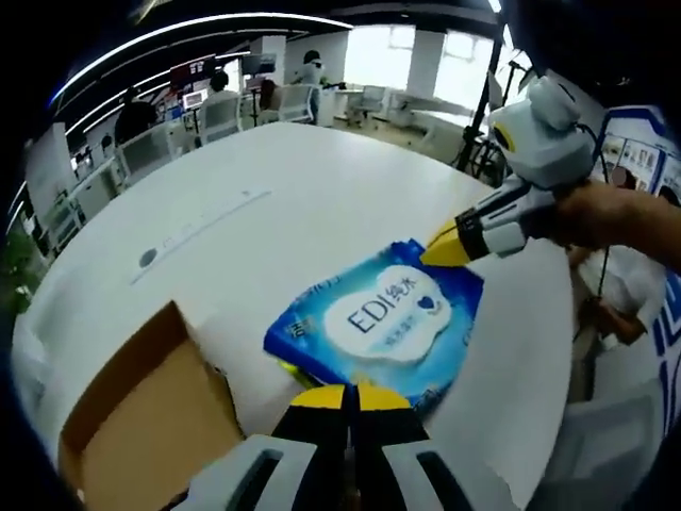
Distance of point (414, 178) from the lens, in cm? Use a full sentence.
Point (414, 178) is at a depth of 44.6cm.
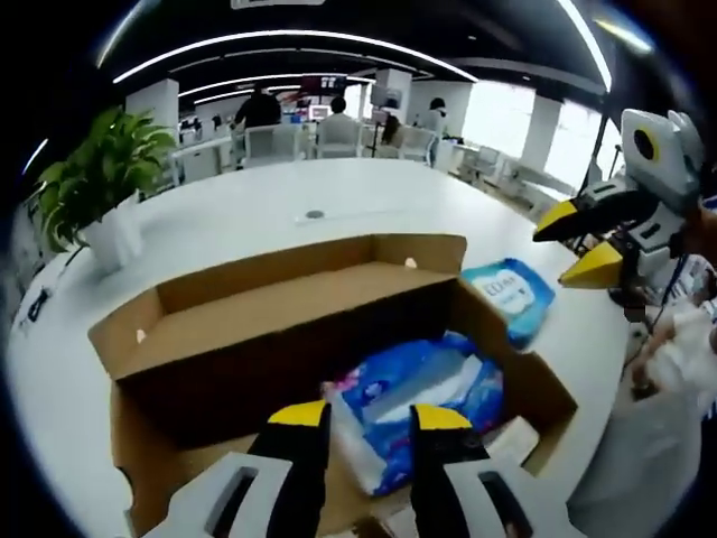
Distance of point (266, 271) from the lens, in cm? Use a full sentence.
Point (266, 271) is at a depth of 26.2cm.
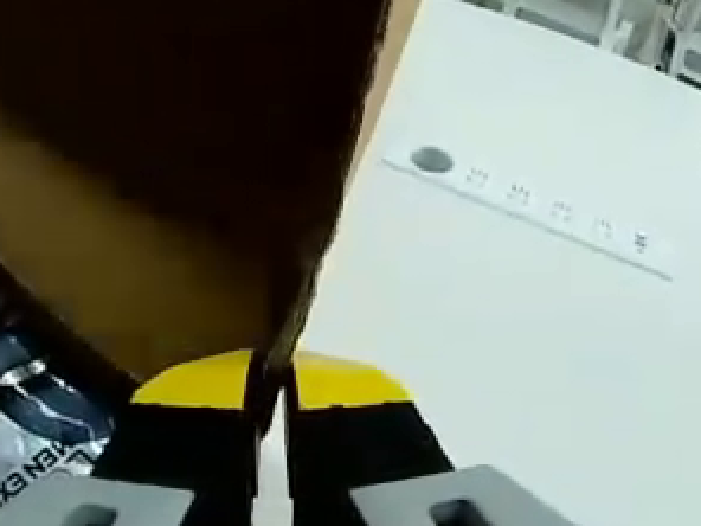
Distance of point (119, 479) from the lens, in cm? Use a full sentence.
Point (119, 479) is at a depth of 6.9cm.
